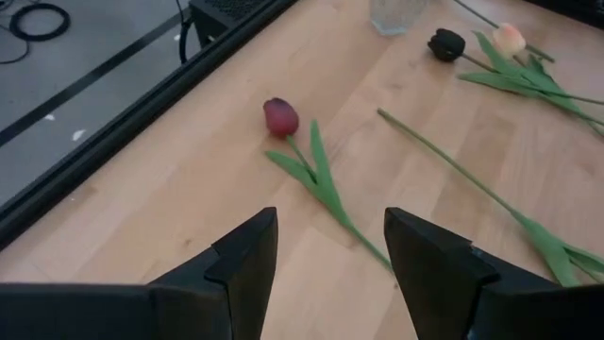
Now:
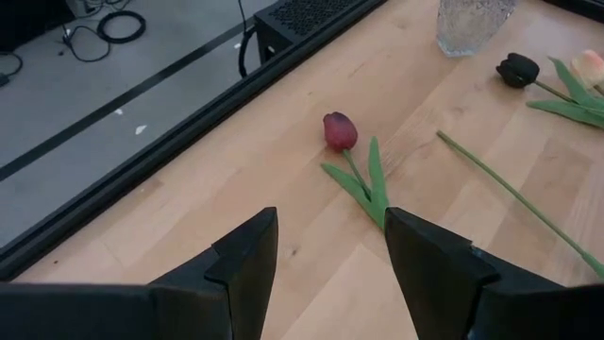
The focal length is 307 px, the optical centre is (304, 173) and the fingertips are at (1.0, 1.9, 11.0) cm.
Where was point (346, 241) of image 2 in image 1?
[297, 225]
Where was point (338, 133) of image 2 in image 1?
[279, 119]
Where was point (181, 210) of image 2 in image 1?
[120, 215]
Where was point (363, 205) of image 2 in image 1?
[311, 189]
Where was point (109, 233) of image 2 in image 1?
[37, 250]
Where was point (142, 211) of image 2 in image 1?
[76, 221]
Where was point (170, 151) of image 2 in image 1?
[101, 154]
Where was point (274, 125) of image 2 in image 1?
[214, 115]
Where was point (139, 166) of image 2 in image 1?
[65, 173]
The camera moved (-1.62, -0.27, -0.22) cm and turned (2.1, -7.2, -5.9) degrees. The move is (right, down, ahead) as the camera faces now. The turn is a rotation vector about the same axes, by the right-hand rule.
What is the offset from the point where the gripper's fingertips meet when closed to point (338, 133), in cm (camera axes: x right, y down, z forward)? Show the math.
Match in image 1: (279, 119)
Lens distortion: small
With the camera's turn undone = (279, 119) rotated by (-2.1, 7.2, 5.9) degrees = (323, 130)
Disparity in x = 323 - 338 = -15 px
Pixels from centre = 323 - 304 = 19 px
Depth = (focal length * move right - pixels from centre * move ahead) / disparity = (307 * (-1.62) - 19 * (-0.22)) / (-15) = (-497.34 - (-4.18)) / (-15) = -493.16 / (-15) = 32.9 cm
Right of the camera = (x - centre x) * depth / focal length = (338 - 304) * 32.9 / 307 = 3.6 cm
Down from the camera = (y - centre y) * depth / focal length = (133 - 173) * 32.9 / 307 = -4.3 cm
From the fingertips = (right, down, depth) - fingertips = (3.6, -4.3, 32.9) - (1.0, 1.9, 11.0) = (2.6, -6.2, 21.9) cm
Would closing now pinch that exact spot? no
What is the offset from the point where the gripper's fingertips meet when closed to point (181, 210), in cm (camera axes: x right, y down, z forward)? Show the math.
Match in image 1: (120, 215)
Lens distortion: small, but the point shifts too little to triangulate reliably
Depth by eye: about 30.4 cm
Right of the camera = (x - centre x) * depth / focal length = (181 - 304) * 30.4 / 307 = -12.2 cm
Down from the camera = (y - centre y) * depth / focal length = (210 - 173) * 30.4 / 307 = 3.7 cm
From the fingertips = (right, down, depth) - fingertips = (-12.2, 3.7, 30.4) - (1.0, 1.9, 11.0) = (-13.2, 1.8, 19.4) cm
Would closing now pinch that exact spot? no
